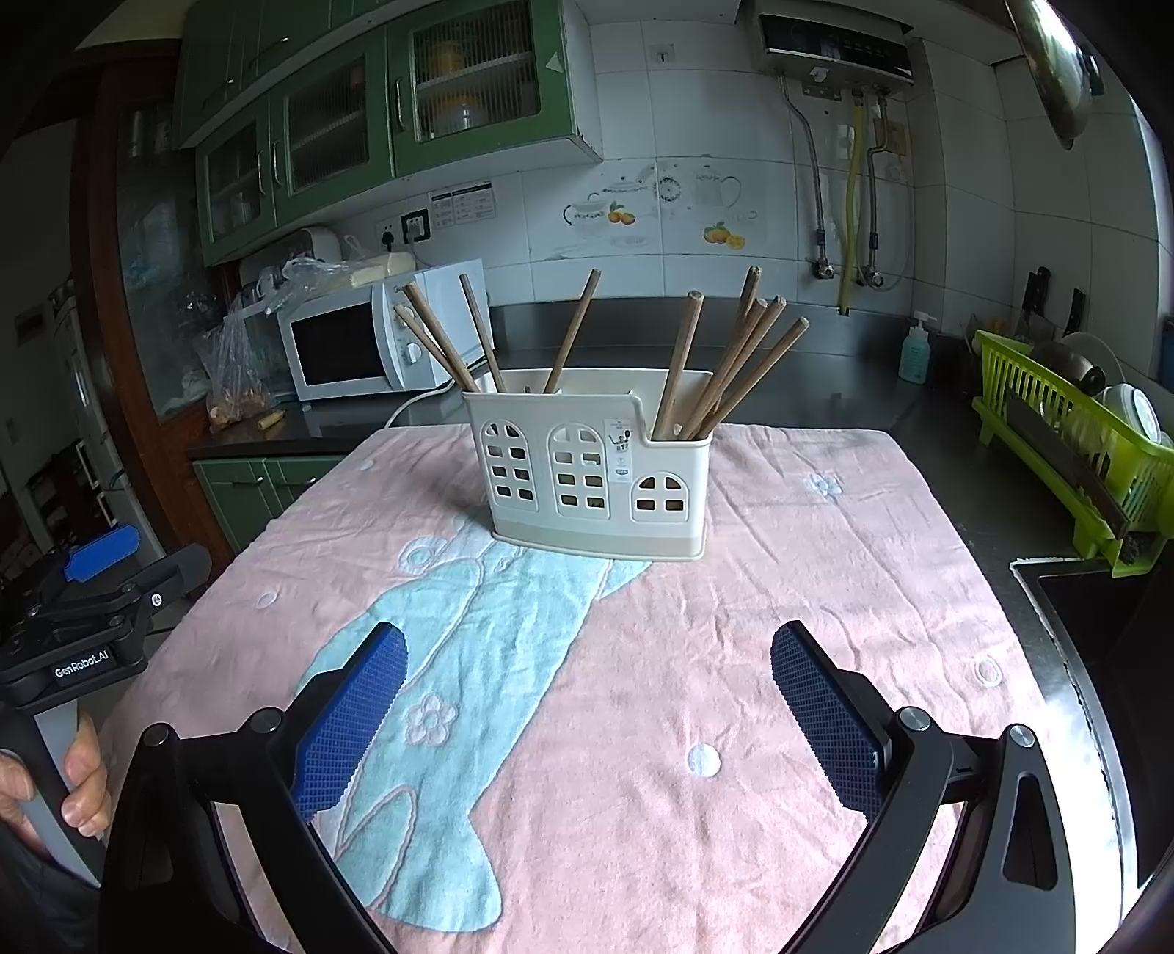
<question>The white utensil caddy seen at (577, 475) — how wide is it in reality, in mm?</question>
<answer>186 millimetres</answer>
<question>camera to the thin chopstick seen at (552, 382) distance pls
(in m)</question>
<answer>0.350 metres</answer>
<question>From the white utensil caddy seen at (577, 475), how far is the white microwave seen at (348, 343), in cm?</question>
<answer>76.9 centimetres</answer>
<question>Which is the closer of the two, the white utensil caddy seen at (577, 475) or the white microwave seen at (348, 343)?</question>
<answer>the white utensil caddy</answer>
